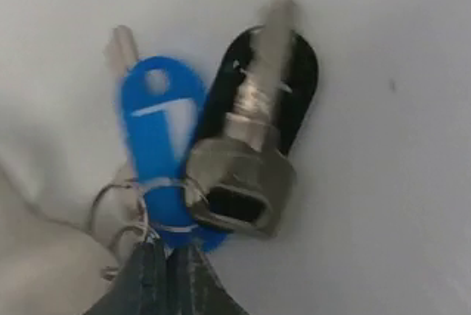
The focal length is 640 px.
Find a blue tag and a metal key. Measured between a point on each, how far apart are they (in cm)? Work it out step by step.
Blue tag: at (163, 86), depth ≈ 14.6 cm
Metal key: at (241, 175), depth ≈ 13.2 cm
Offset in the image plane ≈ 2.6 cm
Depth offset = 14.6 - 13.2 = 1.4 cm
Straight-line distance = √(offset in the image plane² + depth offset²) = √(2.6² + 1.4²) = 3.0 cm
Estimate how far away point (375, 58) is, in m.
0.14
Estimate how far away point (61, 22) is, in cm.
17.4
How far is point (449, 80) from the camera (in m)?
0.13
